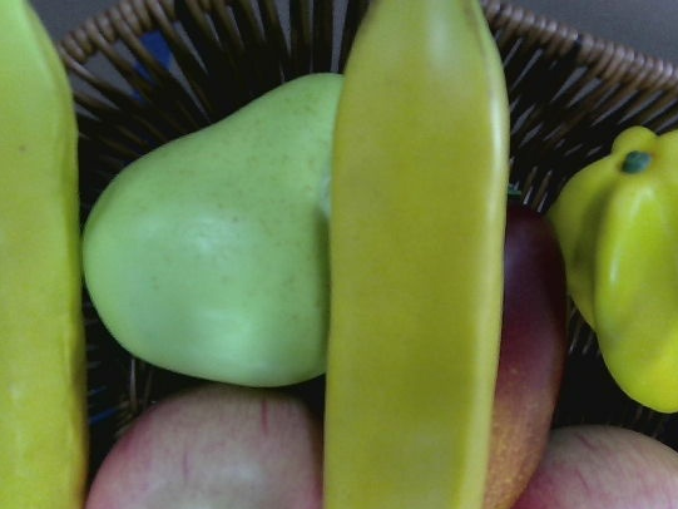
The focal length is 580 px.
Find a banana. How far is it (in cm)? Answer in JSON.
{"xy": [422, 128], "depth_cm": 9.7}
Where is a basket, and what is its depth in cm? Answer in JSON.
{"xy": [578, 87], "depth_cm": 16.2}
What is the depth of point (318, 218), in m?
0.136
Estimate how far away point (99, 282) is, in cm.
13.4
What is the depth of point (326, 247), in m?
0.136
